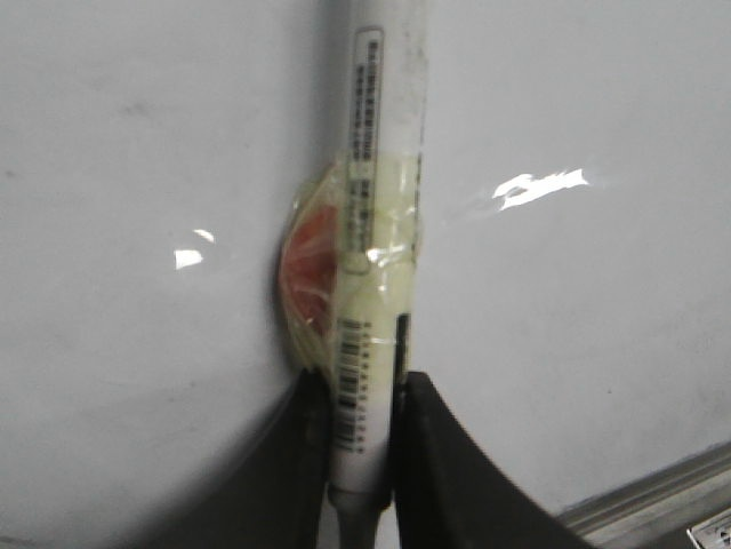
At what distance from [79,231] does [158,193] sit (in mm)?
14

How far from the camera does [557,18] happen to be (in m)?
0.133

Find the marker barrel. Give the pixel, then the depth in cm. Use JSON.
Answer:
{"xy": [377, 229], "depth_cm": 9.2}

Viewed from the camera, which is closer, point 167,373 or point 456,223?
point 167,373

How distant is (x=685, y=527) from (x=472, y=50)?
15.1 cm

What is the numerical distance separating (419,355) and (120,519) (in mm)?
67

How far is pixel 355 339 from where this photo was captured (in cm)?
9.3

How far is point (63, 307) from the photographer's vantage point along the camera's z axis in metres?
0.098

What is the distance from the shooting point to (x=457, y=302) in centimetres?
12.9

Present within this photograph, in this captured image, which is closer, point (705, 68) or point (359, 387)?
point (359, 387)

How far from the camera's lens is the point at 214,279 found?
0.105 meters

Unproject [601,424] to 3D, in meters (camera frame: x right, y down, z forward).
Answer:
(0.062, 0.046, 0.150)

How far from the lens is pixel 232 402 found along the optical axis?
0.108m

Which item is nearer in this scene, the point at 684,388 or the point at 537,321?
the point at 537,321

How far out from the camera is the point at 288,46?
0.108m

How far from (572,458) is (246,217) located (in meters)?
0.105

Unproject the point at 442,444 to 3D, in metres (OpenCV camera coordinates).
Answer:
(0.011, 0.029, 0.084)

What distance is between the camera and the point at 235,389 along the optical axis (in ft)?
0.354
